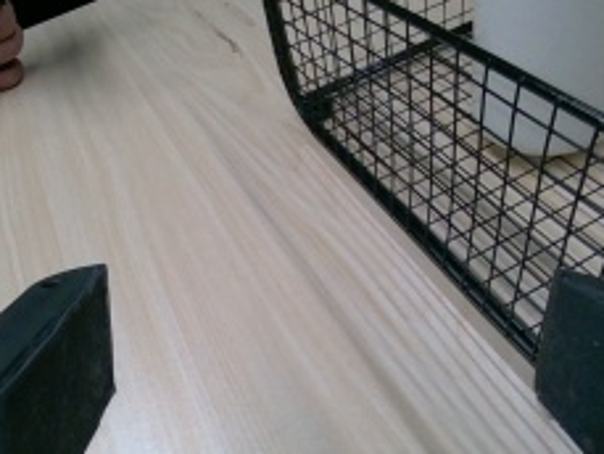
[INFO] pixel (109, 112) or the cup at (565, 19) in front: The cup at (565, 19)
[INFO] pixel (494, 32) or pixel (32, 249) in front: Pixel (494, 32)
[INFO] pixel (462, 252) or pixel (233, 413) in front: Pixel (233, 413)
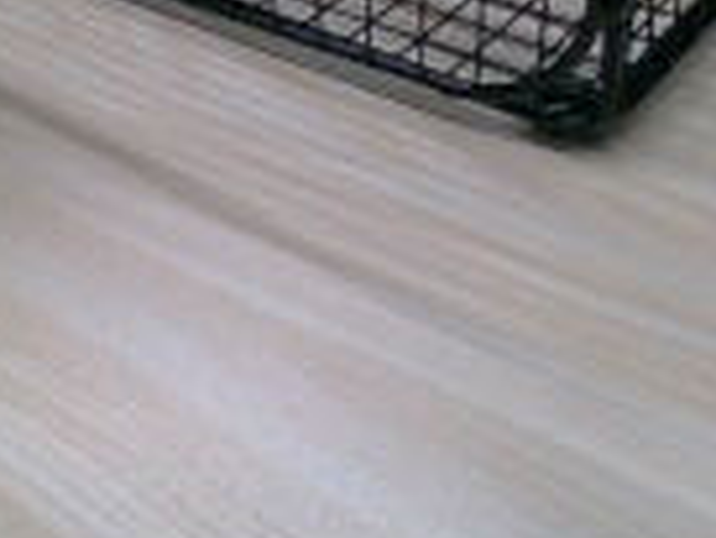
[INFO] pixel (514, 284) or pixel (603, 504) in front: Pixel (603, 504)
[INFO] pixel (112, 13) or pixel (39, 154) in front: Pixel (39, 154)
